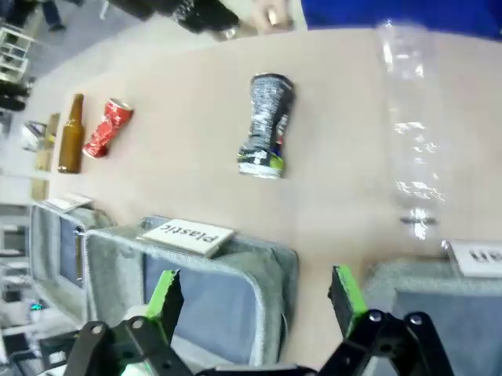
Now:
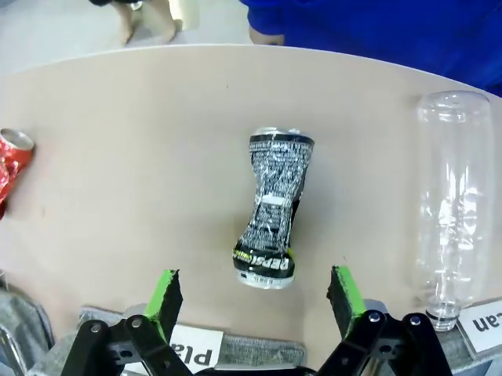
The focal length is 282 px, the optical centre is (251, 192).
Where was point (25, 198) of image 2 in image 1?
[121, 144]
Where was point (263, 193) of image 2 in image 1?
[255, 113]
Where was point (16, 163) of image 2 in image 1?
[118, 117]
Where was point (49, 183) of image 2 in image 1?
[139, 132]
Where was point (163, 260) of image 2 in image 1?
[202, 175]
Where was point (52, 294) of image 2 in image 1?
[126, 210]
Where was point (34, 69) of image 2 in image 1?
[135, 65]
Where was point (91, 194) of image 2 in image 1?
[164, 136]
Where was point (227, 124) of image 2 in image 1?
[247, 84]
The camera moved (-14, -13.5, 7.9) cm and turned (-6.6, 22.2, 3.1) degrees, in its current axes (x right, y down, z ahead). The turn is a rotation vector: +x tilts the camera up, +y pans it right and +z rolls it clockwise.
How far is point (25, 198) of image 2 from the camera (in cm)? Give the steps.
Same point in image 1: (121, 144)
Lens distortion: too large to triangulate
Depth: about 28.7 cm
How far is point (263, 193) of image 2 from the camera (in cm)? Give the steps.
Same point in image 1: (255, 113)
Lens distortion: small
Corrected for the turn = (255, 113) rotated by (6.6, -22.2, -3.1) degrees = (132, 71)
Disparity in x = 132 - 263 = -131 px
Pixels from centre = 132 - 251 = -119 px
Depth = (focal length * move right - pixels from centre * move ahead) / disparity = (282 * (-14) - (-119) * 7.9) / (-131) = (-3948 - (-940.1)) / (-131) = -3007.9 / (-131) = 23.0 cm
